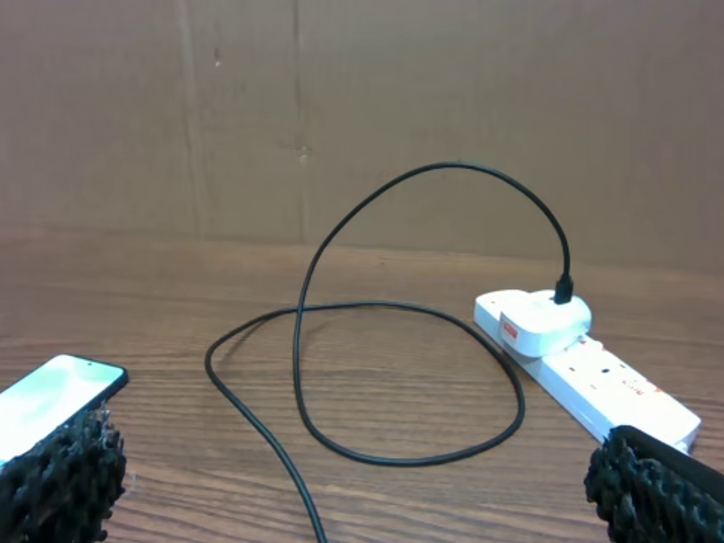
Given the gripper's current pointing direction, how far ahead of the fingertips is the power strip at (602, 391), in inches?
8.3
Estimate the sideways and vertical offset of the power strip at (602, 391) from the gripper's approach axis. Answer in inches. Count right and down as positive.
+6.5, +6.0
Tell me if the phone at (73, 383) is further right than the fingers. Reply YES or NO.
NO
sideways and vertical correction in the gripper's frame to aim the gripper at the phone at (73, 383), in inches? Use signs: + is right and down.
-9.1, +6.5
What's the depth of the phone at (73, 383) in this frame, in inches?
14.8
